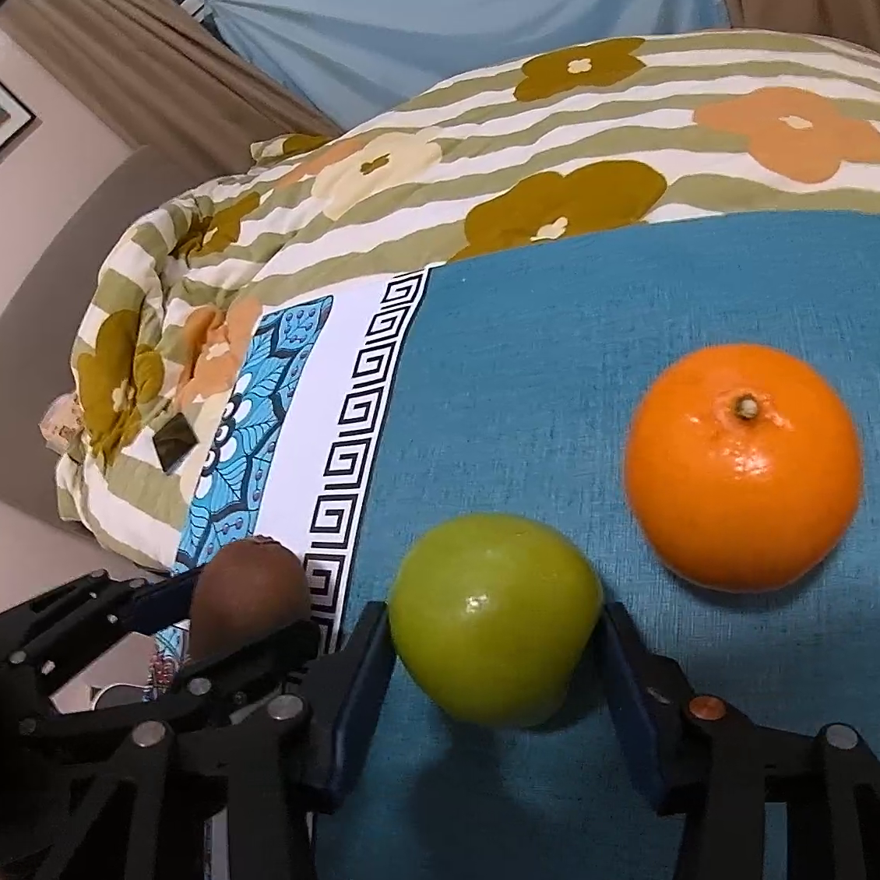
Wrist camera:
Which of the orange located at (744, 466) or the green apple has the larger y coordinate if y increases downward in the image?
the green apple
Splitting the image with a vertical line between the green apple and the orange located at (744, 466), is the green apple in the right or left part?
left
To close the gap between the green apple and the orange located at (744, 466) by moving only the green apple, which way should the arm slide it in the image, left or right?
right
